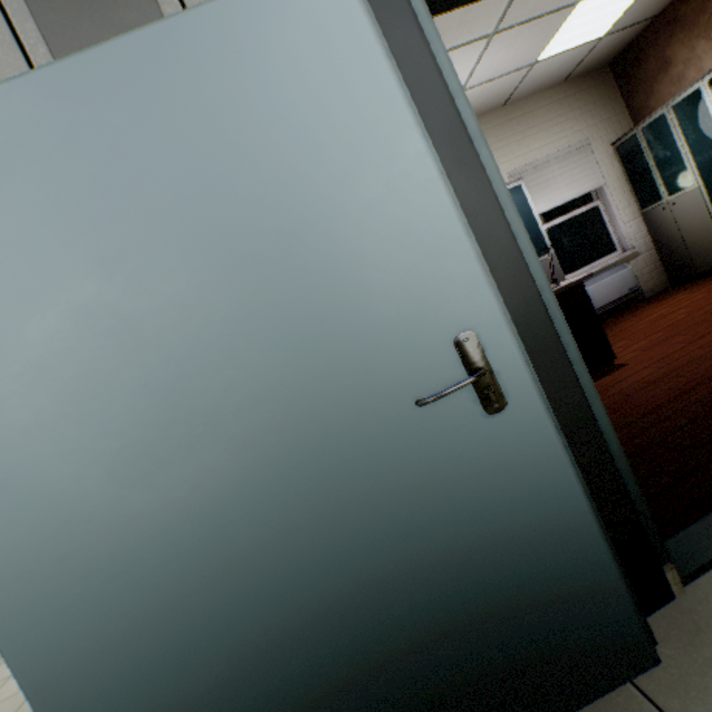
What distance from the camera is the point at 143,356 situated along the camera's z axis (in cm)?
124

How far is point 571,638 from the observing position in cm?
126

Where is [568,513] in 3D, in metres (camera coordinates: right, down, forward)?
(0.57, 0.42, 1.25)

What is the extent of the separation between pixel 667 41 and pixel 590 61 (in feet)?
3.04

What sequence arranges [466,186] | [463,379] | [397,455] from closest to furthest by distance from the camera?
[463,379], [397,455], [466,186]

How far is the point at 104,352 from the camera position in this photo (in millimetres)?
1238

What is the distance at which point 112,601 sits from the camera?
124 centimetres

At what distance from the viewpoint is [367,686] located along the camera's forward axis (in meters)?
1.25

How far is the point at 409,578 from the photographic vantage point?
125cm

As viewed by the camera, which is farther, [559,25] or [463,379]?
[559,25]

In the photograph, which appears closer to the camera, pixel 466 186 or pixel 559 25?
pixel 466 186

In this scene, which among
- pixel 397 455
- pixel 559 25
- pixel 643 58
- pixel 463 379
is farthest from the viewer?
pixel 643 58

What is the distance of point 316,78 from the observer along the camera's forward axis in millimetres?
1235

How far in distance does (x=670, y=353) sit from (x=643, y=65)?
4.76 meters

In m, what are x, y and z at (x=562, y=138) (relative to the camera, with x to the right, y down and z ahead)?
(2.95, -3.08, 6.79)

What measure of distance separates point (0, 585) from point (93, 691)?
1.09 ft

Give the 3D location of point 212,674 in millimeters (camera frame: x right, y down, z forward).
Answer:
(-344, 784, 1248)

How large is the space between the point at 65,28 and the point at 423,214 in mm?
1032

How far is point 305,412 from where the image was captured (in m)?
1.24

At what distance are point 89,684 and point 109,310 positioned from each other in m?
0.90

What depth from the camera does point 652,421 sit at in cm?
280

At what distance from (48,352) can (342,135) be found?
86cm
